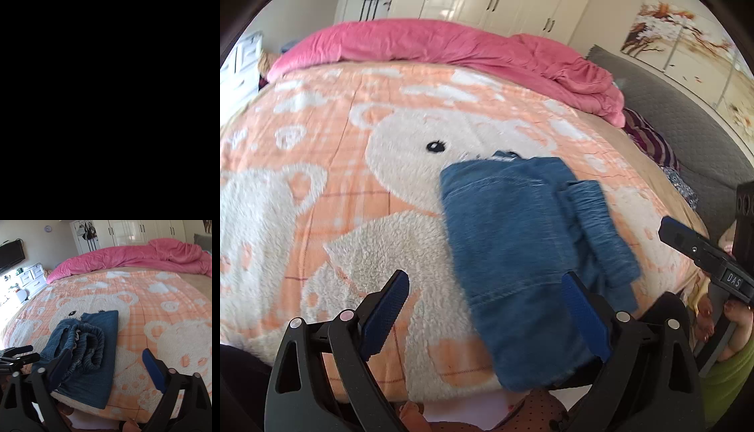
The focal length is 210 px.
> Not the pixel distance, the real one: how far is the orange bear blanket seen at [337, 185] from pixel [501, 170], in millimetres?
164
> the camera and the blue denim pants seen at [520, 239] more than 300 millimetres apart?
no
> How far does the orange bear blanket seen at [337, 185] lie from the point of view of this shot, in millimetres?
163
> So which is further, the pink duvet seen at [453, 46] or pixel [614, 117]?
pixel [614, 117]
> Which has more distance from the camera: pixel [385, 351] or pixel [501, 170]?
pixel [501, 170]
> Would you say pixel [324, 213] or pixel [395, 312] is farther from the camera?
pixel [324, 213]
